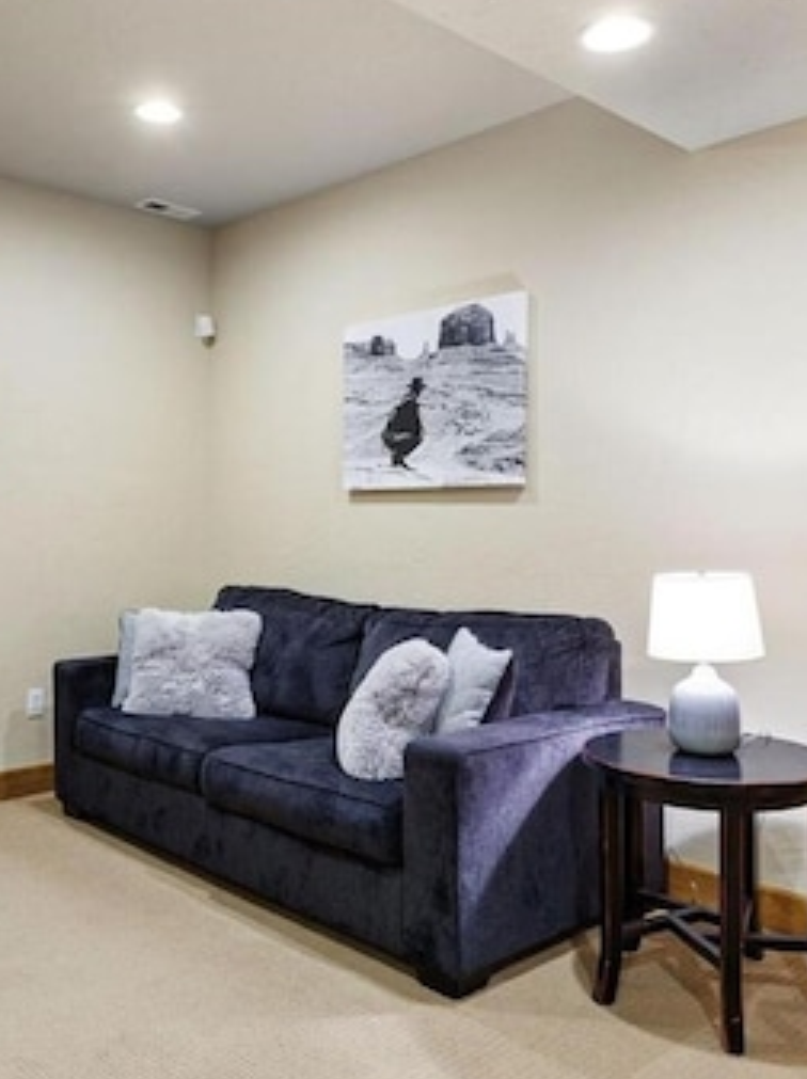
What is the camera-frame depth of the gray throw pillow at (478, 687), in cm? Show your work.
Opposite edges: (476, 635), (438, 734)
Physical size across the view ≈ 30.7 cm
Size in the image = √((476 − 438)² + (734 − 635)²) = 106 px
Focal length ≈ 1050 px
Distance from the camera = focal length × physical size ÷ size in the image = 1050 × 30.7 ÷ 106 = 304.1 cm
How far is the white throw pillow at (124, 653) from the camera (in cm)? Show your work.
Opposite edges: (131, 609), (122, 710)
Physical size across the view ≈ 39.5 cm
Size in the image = √((131 − 122)² + (710 − 609)²) = 101 px
Distance from the camera = focal length × physical size ÷ size in the image = 1050 × 39.5 ÷ 101 = 410.6 cm
